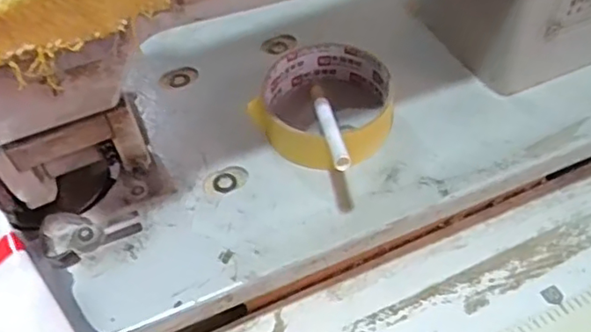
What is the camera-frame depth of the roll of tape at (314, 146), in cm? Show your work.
Opposite edges: (247, 105), (393, 106)
Actual span across the view ≈ 9.1 cm
Span in pixels = sqrt((393 - 247)^2 + (106 - 105)^2) = 146 px
Focal length ≈ 600 px
Depth = focal length * actual span / span in pixels = 600 * 9.1 / 146 = 37.4 cm
